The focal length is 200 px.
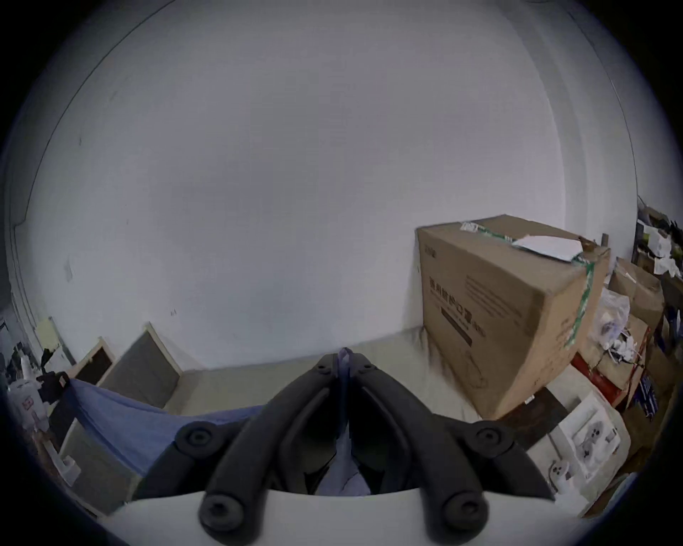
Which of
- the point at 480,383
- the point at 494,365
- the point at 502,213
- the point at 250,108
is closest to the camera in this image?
the point at 494,365

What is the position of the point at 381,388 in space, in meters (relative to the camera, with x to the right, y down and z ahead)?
(0.016, 0.046, 0.072)

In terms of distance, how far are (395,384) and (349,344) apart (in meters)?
0.94

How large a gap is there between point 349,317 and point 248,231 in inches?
22.33

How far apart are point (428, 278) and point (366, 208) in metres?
0.38

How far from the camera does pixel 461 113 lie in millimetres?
593

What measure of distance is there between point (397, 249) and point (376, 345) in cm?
46.2

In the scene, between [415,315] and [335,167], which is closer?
[335,167]

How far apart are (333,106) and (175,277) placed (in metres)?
1.00

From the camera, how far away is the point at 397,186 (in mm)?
719

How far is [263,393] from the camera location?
2.477 ft

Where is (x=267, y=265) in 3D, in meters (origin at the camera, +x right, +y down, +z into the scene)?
(-0.300, -0.031, 0.786)

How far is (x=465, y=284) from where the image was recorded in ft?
1.74

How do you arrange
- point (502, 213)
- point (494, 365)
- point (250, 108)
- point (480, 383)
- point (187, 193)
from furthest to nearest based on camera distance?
point (502, 213), point (187, 193), point (250, 108), point (480, 383), point (494, 365)

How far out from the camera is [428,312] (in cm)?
87.4

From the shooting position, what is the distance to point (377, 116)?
1.980ft

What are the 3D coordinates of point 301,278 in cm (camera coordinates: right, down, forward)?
(-16.4, 2.1, 82.1)

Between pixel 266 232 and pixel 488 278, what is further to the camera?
pixel 266 232

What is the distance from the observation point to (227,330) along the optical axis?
872 mm

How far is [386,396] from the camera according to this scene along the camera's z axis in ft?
0.22

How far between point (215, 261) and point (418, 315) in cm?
97.1

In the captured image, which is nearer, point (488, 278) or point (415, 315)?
point (488, 278)

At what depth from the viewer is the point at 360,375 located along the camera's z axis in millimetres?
81
